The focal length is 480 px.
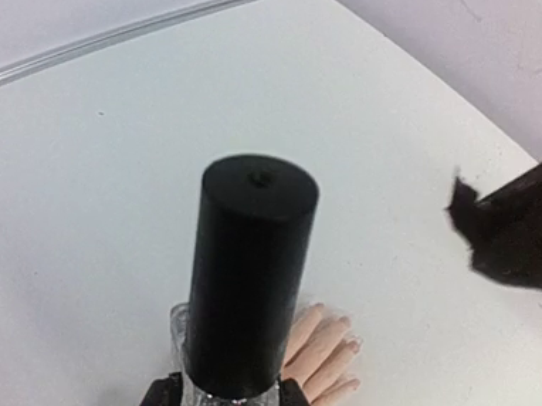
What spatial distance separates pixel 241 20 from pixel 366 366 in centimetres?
49.3

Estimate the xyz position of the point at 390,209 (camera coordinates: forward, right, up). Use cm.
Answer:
(51.1, 12.9, -0.8)

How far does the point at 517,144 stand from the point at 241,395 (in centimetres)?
73.2

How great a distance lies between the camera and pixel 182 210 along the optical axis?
44.3cm

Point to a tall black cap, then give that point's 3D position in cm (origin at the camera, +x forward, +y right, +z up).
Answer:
(250,273), at (5.9, -0.2, -0.9)

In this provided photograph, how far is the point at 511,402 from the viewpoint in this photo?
1.325 ft

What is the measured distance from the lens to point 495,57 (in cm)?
64.7

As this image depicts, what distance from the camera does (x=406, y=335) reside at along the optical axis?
42.3 cm

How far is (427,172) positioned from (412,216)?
0.077 m

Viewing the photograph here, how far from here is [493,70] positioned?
2.161 ft

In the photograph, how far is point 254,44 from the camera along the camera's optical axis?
62.8 cm

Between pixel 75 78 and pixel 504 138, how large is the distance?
0.585 metres

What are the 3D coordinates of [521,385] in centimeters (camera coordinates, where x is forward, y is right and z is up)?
(41.7, 24.9, -18.5)

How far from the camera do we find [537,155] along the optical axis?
0.666 metres

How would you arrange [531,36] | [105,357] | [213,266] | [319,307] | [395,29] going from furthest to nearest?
[395,29] → [531,36] → [319,307] → [105,357] → [213,266]

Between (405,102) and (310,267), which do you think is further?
(405,102)

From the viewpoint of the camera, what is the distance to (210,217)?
5.8 centimetres

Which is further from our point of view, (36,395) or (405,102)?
(405,102)
